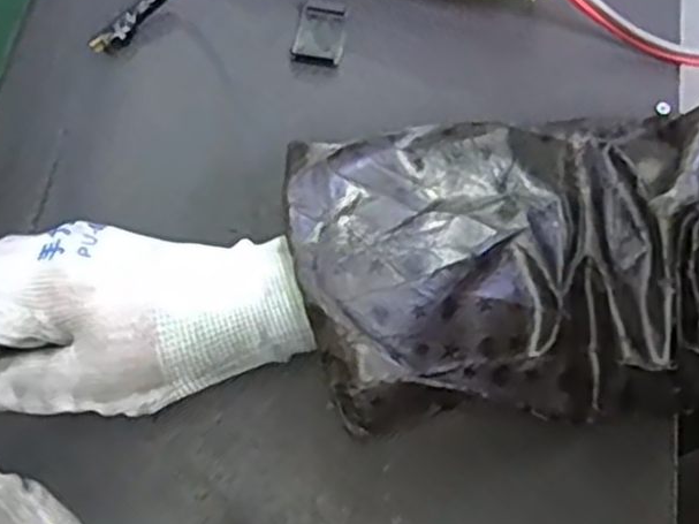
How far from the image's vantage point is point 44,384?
1.021 feet

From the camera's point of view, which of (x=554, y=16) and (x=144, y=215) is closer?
(x=144, y=215)

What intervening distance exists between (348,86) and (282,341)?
15.5 centimetres

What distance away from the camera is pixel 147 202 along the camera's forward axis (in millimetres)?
391

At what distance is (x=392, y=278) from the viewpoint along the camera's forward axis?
0.316m

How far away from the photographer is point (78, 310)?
0.299 meters

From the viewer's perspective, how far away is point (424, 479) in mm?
354

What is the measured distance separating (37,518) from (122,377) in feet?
0.179

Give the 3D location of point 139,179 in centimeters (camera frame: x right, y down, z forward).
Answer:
(-10.1, -4.0, 39.7)

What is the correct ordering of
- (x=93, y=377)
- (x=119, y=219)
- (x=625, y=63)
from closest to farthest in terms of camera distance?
(x=93, y=377) → (x=119, y=219) → (x=625, y=63)

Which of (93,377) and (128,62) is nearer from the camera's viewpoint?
(93,377)

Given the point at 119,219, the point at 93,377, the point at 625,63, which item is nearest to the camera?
the point at 93,377

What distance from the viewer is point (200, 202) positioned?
1.282 ft

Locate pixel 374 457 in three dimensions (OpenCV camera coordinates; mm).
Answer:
(11, 83, 355)

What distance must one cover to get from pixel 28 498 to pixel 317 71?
24.3 centimetres

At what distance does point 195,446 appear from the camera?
357 mm

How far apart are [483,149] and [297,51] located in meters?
0.127

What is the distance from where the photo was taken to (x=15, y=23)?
43.1 centimetres

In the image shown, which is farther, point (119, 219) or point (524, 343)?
point (119, 219)

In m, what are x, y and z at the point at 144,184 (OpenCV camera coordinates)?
(-0.098, -0.037, 0.395)

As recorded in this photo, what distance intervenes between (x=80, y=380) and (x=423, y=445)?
0.145 meters

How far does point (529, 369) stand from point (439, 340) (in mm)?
41

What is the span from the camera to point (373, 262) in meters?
0.316
